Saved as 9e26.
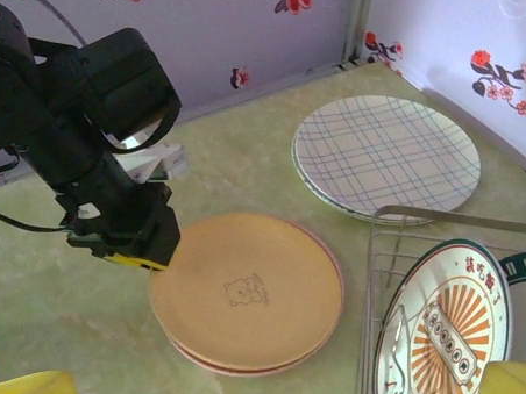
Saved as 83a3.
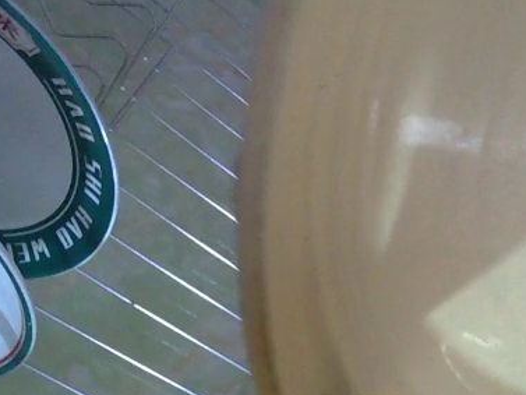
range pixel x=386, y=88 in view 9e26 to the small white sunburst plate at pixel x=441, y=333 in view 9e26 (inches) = 19.8
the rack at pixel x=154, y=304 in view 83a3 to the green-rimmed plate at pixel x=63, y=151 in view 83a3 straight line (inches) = 6.0
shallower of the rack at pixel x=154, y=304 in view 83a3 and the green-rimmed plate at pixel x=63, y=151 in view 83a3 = green-rimmed plate
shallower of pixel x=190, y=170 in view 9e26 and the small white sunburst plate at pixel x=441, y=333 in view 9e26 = small white sunburst plate at pixel x=441, y=333 in view 9e26
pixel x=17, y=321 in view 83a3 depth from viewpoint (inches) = 9.4
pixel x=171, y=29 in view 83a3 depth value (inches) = 18.0
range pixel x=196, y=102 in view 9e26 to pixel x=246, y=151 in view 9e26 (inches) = 7.7
